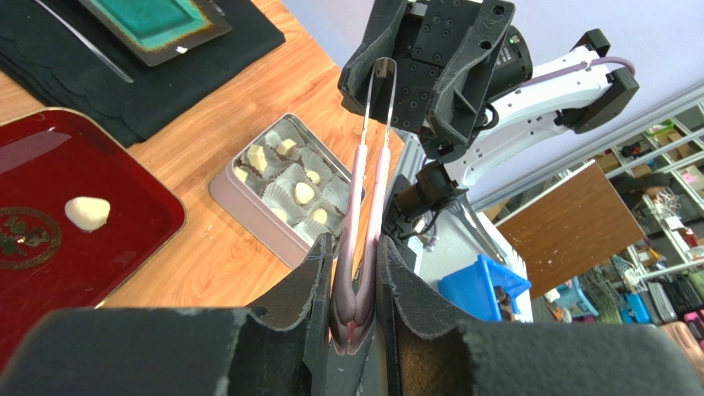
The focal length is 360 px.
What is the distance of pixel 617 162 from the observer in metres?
4.23

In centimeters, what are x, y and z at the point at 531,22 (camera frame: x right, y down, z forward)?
(36.6, -37.5, 74.3)

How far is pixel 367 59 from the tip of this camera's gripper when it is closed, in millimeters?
119

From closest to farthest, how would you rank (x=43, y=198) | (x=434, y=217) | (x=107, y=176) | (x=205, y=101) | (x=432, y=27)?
1. (x=432, y=27)
2. (x=43, y=198)
3. (x=107, y=176)
4. (x=205, y=101)
5. (x=434, y=217)

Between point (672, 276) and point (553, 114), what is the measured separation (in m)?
4.24

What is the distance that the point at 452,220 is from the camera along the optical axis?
0.90 m

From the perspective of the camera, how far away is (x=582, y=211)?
2.38 metres

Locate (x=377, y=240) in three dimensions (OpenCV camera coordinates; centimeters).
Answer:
(0.8, 1.5, 13.5)

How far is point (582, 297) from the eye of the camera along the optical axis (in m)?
3.47

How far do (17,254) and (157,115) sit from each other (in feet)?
0.68

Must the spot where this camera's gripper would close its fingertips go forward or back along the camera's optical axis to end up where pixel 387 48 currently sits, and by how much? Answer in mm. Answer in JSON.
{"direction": "forward", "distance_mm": 89}

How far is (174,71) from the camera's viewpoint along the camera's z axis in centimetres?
47.6

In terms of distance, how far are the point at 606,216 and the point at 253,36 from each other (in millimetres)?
2551

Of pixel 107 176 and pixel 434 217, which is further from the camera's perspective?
pixel 434 217

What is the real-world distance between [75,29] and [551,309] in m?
4.14

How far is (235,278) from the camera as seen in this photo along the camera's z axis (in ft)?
1.36

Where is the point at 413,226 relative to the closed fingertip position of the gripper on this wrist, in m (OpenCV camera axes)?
(0.118, 0.033, 0.590)

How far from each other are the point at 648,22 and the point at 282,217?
807mm

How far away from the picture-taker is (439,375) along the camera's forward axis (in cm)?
4.2

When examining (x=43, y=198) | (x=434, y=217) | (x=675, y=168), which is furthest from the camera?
(x=675, y=168)

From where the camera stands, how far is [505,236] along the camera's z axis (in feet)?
8.54

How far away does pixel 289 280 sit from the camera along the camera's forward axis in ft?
0.31

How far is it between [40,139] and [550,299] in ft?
13.52

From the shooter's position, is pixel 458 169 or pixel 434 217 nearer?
pixel 458 169

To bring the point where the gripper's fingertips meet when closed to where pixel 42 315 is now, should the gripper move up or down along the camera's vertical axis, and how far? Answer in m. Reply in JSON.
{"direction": "down", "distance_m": 0.072}

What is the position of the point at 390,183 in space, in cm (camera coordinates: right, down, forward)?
(7.4, -4.0, 78.1)

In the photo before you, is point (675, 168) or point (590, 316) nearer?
point (590, 316)
